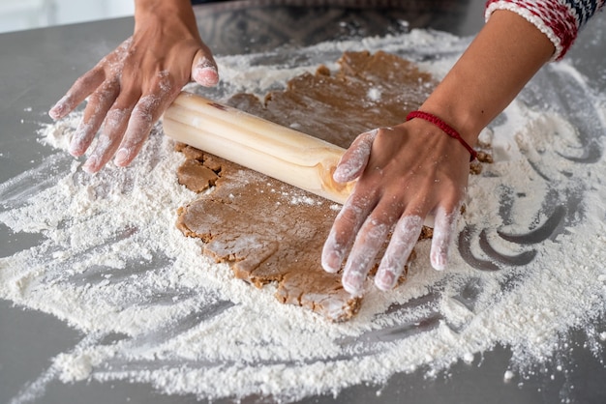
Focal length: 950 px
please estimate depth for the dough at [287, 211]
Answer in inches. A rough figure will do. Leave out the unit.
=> 35
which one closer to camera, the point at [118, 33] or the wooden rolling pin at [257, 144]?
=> wooden rolling pin at [257, 144]
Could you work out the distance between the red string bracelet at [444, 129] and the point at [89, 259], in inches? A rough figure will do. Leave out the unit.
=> 13
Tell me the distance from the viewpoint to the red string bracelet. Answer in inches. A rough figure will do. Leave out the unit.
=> 34
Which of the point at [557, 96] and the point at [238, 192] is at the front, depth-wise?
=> point at [238, 192]
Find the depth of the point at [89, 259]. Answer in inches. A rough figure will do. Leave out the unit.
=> 33
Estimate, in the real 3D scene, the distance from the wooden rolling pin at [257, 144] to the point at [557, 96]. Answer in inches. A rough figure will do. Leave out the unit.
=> 16
